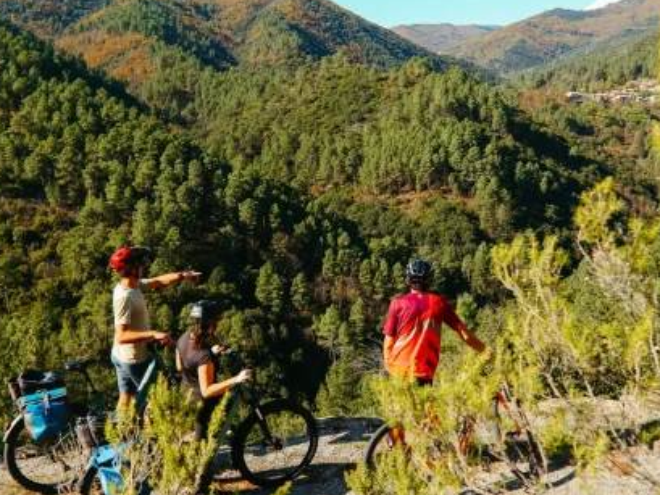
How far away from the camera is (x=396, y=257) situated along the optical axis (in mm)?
74813

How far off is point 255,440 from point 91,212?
57.8 metres

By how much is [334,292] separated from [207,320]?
63021mm

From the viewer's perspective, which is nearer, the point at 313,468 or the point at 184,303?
the point at 313,468

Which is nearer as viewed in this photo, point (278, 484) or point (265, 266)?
point (278, 484)

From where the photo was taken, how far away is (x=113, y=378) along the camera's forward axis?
85.9ft

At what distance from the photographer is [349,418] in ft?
27.3

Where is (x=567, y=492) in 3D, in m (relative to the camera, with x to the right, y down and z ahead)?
(2.62, 2.70, 5.86)

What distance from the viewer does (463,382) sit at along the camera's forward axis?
3465 millimetres

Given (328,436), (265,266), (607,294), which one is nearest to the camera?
(607,294)

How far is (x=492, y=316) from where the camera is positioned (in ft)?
160

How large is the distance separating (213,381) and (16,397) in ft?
7.81

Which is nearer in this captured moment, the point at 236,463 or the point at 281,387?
the point at 236,463

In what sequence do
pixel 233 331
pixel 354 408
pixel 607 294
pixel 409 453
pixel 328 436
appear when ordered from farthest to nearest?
pixel 233 331 > pixel 354 408 > pixel 328 436 > pixel 409 453 > pixel 607 294

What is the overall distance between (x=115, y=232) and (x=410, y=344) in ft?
189

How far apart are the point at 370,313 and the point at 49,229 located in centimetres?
3841

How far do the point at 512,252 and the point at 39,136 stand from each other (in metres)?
73.2

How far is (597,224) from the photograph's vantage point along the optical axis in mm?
3293

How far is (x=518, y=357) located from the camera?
358 cm

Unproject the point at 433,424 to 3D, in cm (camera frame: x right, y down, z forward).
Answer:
(71, 123, 365)

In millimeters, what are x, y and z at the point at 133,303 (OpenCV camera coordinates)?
(-2119, 603, 5619)

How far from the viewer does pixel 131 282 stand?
565 centimetres

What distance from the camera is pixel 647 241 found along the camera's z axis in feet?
10.4
